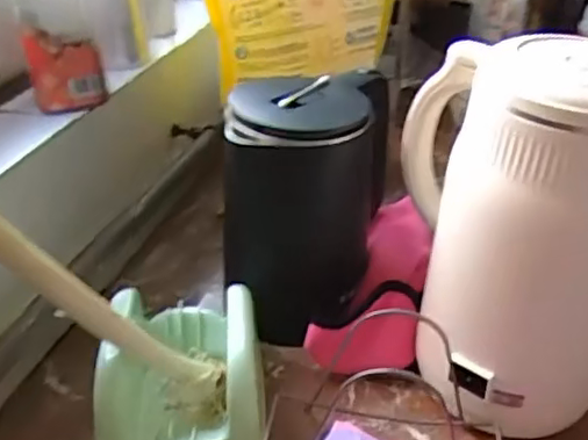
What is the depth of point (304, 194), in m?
0.607
